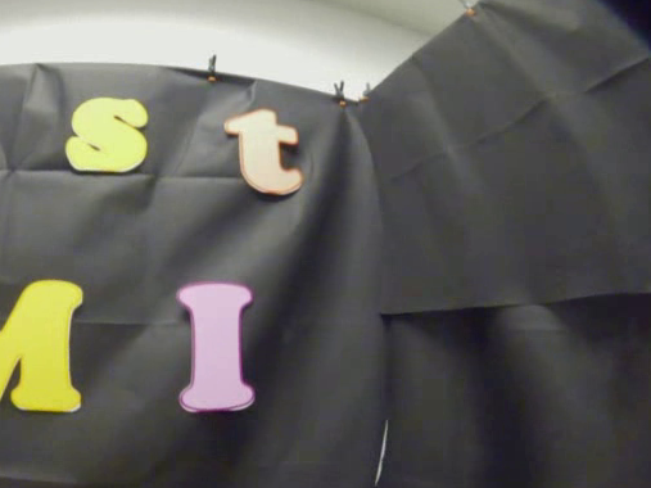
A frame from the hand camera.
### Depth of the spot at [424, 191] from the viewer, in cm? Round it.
97 centimetres

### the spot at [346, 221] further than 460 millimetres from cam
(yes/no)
yes

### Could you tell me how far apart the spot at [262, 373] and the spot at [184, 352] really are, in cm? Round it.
19 centimetres

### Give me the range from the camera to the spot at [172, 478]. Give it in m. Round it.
0.70 metres

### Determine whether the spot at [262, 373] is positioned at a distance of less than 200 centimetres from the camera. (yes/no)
yes

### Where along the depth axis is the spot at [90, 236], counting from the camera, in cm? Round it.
79 centimetres

